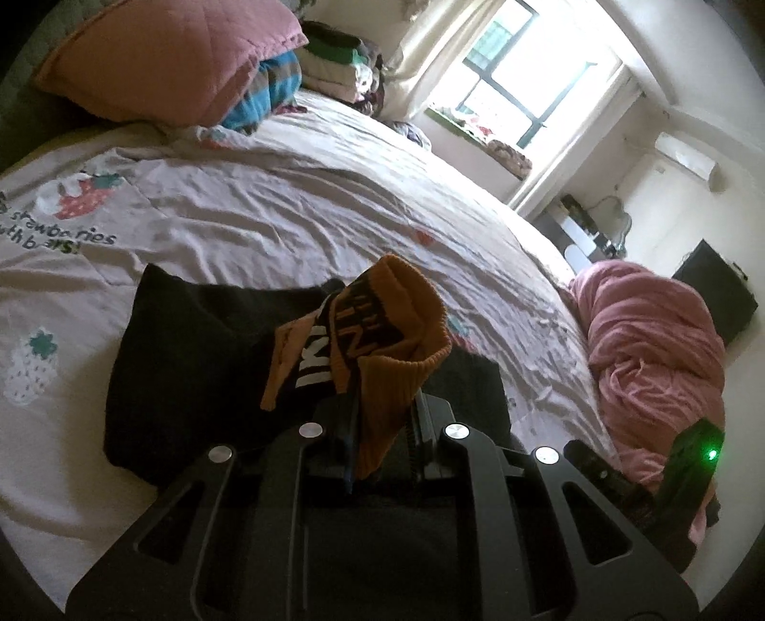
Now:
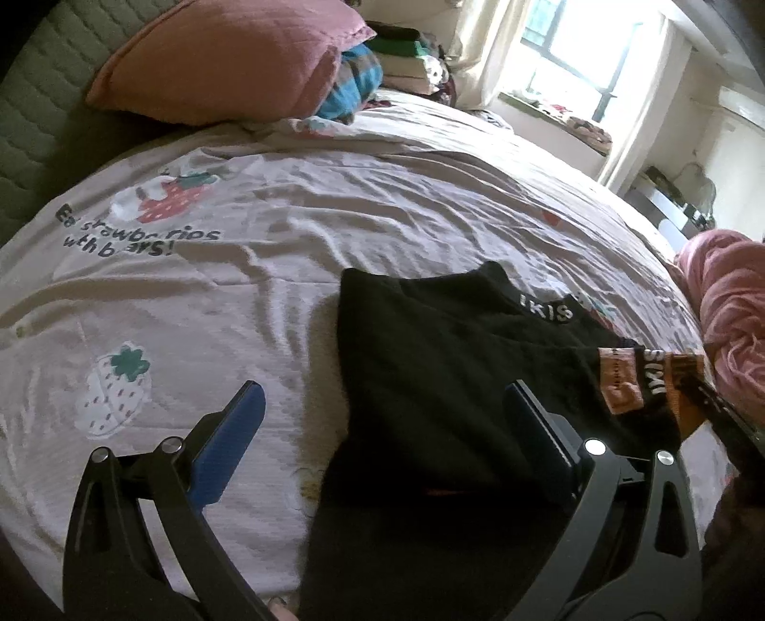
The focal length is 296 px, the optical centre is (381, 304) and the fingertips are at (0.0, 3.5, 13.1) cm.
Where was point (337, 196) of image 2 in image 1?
[215, 210]
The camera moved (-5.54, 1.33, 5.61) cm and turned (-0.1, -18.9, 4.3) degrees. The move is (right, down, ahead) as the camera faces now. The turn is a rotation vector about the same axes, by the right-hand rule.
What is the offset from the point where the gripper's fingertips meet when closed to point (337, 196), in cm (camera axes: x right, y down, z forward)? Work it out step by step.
In image 1: (215, 210)
Lens distortion: too large to triangulate
Estimated depth: about 32.0 cm
Right of the camera: about -5.1 cm
Down from the camera: about -12.4 cm
From the fingertips = (right, down, depth) - fingertips = (-5.1, -12.4, 32.0) - (0.0, 3.5, 13.1) = (-5.1, -15.9, 18.9) cm
Would the fingertips close on that exact spot? no
